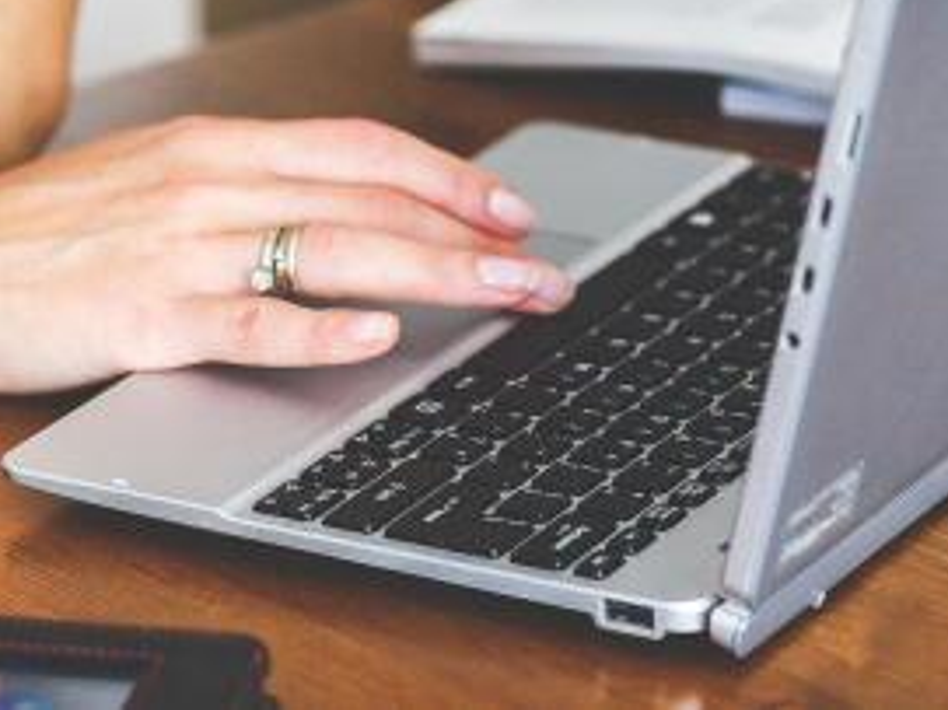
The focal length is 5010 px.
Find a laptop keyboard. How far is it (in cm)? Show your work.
Pixel: (582, 407)
Endpoints: (288, 519), (806, 211)
Size in pixels = √((806 − 288)² + (519 − 211)²) = 603 px
Real size ≈ 13.0 cm
Depth = focal length × real size / size in pixels = 5010 × 13.0 / 603 = 108.0 cm
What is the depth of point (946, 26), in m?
0.95
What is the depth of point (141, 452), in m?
1.08
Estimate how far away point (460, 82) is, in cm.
134.0
